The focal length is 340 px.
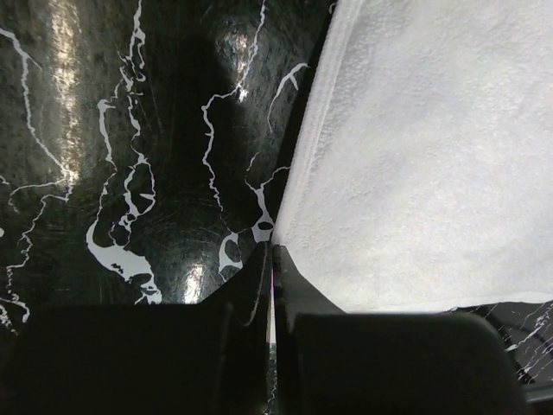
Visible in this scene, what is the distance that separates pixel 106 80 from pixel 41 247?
72 mm

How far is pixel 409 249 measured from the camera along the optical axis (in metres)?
0.195

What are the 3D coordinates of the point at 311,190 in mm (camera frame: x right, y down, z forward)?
(16, -9, 156)

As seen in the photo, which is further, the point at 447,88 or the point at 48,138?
the point at 447,88

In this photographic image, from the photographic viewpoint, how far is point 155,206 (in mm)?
135

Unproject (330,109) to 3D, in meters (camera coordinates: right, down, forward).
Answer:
(0.021, -0.041, 0.136)

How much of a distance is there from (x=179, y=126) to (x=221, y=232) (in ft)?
0.168

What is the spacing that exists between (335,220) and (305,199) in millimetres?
23

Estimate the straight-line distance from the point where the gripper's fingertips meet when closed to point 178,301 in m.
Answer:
0.057

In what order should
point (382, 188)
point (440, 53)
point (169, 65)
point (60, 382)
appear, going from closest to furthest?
point (60, 382)
point (169, 65)
point (440, 53)
point (382, 188)

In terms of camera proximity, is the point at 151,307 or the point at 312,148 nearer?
the point at 151,307

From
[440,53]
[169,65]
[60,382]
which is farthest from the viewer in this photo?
[440,53]

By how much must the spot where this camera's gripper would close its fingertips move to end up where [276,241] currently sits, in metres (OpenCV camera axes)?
(0.001, -0.004, 0.014)

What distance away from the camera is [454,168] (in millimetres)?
170

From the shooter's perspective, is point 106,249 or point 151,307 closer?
point 151,307

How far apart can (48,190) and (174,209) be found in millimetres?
44

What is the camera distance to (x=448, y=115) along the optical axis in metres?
0.152

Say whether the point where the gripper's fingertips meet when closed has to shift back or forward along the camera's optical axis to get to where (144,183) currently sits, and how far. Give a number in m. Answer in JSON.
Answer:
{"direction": "back", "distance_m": 0.020}

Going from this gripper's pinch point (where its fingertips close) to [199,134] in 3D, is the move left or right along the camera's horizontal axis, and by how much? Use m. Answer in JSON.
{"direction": "left", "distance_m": 0.027}

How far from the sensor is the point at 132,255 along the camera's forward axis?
14.5cm

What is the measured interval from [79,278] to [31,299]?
0.022 meters

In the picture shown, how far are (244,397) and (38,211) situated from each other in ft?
0.354

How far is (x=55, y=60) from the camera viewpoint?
10.0 cm

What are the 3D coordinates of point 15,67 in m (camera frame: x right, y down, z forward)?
(-0.077, -0.042, 0.098)

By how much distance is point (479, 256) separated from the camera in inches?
8.57

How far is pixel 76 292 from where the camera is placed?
0.484ft

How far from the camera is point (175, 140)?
0.404 feet
